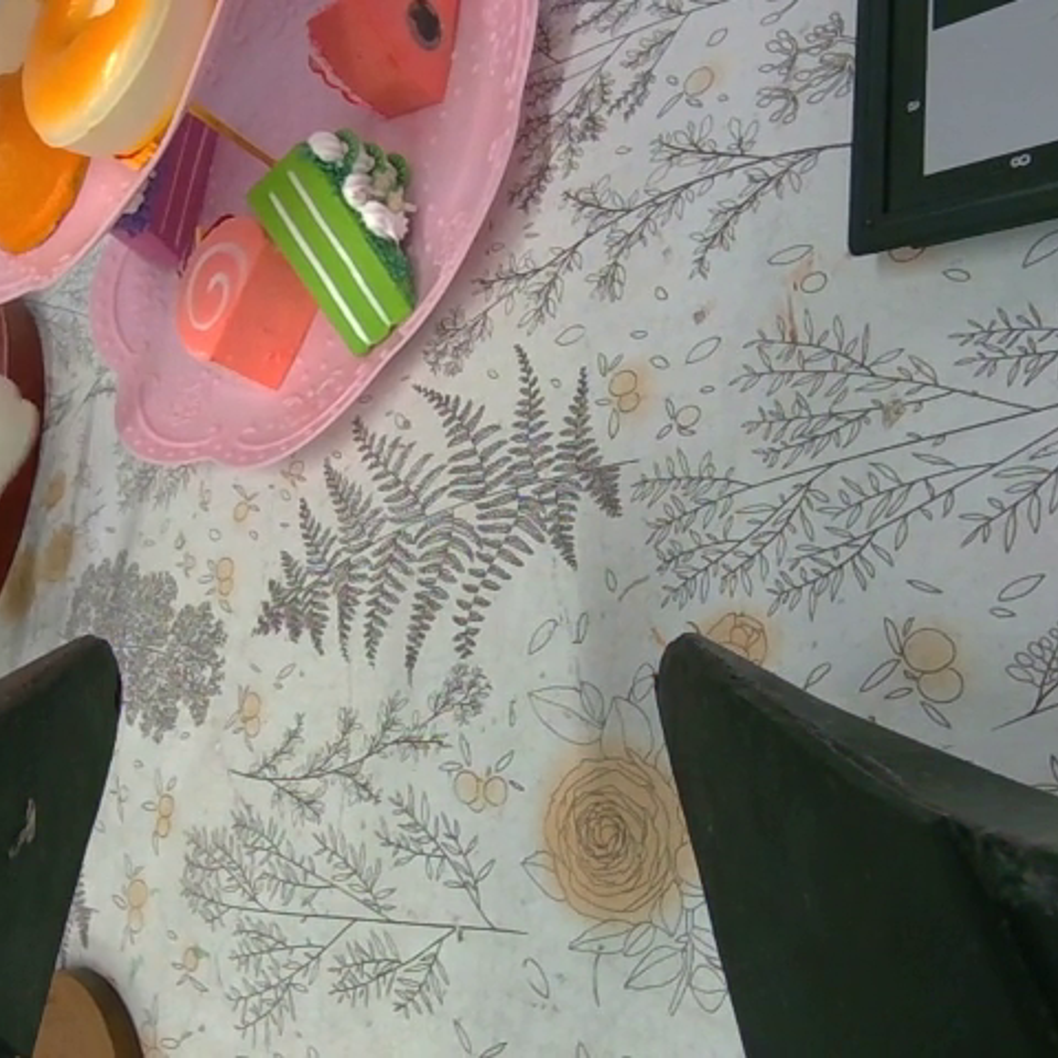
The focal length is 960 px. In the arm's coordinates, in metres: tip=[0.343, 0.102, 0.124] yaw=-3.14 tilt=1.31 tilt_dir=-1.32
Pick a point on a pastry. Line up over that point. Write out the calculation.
Pastry: at (327, 199)
Going straight down, the gripper lands at: (726, 733)
Error right in the picture ≈ -0.098 m
Error up in the picture ≈ 0.185 m
Picture right, in the arm's axes = (cos(yaw), sin(yaw)) = (cos(-3.14), sin(-3.14)) = (-1.000, -0.002)
Picture up, in the arm's axes = (-sin(yaw), cos(yaw)) = (0.002, -1.000)
Move = error right * picture right + error up * picture up = -0.098 * (-1.000, -0.002) + 0.185 * (0.002, -1.000) = (0.098, -0.185) m
Target = tip + move = (0.343, 0.102) + (0.098, -0.185) = (0.441, -0.083) m
Length of the move = sqrt(0.098^2 + (-0.185)^2) = 0.209 m
Lined up already (within 0.02 m)? 0.209 >= 0.02, so no
